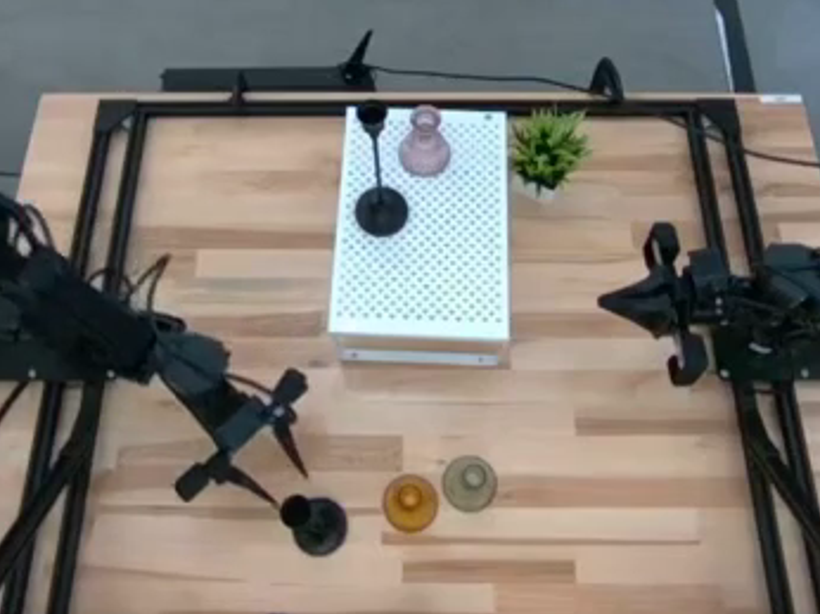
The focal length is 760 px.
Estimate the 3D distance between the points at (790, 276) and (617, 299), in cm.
18.1
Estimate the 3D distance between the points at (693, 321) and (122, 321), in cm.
63.9
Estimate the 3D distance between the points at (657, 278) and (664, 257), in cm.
5.1
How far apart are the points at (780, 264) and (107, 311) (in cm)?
71.3
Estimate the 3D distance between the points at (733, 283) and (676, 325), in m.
0.084
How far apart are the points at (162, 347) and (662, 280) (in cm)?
55.5
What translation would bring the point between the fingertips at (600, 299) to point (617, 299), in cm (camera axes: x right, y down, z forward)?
1.7, -0.1, -0.9
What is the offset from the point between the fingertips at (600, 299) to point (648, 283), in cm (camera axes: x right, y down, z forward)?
5.4, -2.0, -0.5
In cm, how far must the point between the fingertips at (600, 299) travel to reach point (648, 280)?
5.9
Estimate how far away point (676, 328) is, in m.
0.853
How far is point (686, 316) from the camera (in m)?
0.857
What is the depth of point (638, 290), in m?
0.872
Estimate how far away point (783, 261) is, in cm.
79.1
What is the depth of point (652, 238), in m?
0.927
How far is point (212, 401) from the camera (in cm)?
83.9
